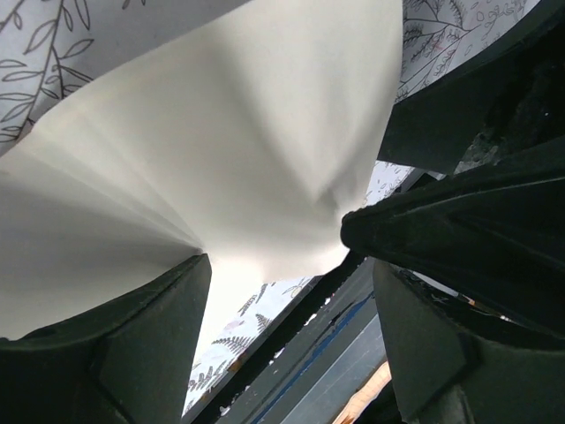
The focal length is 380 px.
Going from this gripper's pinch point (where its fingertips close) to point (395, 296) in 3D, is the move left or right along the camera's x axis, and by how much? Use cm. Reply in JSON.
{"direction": "right", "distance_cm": 3.3}

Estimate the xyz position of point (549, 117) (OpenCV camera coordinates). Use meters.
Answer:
(0.107, -0.038, 0.148)

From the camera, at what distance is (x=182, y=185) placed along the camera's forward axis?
0.123 meters

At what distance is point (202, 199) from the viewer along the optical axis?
0.132 m

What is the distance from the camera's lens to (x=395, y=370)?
0.373 feet

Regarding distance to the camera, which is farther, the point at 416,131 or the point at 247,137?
the point at 416,131

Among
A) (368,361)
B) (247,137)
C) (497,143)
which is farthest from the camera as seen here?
(368,361)

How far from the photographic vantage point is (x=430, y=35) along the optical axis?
17.6 cm

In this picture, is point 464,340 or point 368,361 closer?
point 464,340

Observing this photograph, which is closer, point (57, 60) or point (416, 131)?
point (57, 60)

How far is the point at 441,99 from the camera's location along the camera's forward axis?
0.502 ft

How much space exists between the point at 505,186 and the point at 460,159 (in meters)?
0.073

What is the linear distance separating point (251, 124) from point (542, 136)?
121mm

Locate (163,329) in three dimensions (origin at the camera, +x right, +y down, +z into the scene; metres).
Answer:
(-0.031, 0.031, 0.100)

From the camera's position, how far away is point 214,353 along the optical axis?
0.201 m

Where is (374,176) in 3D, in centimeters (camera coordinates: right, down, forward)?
(5.3, -2.0, 21.6)

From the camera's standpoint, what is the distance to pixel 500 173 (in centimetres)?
9.9

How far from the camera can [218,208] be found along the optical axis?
0.140 m

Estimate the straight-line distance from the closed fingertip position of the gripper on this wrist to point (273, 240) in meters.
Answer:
0.029

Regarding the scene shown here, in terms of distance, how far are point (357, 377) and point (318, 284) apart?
0.278 m

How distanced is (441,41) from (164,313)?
179mm

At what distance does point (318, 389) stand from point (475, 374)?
347mm

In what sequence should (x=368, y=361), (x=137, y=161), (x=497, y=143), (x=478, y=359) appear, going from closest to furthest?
(x=478, y=359) → (x=137, y=161) → (x=497, y=143) → (x=368, y=361)

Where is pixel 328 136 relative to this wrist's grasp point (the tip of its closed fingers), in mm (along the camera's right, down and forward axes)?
(18, -53, 14)

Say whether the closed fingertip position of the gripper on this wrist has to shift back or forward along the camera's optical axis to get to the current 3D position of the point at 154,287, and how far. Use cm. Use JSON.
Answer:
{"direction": "back", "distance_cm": 4.2}

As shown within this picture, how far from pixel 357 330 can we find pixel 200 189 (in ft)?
0.898

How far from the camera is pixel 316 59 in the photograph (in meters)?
0.134
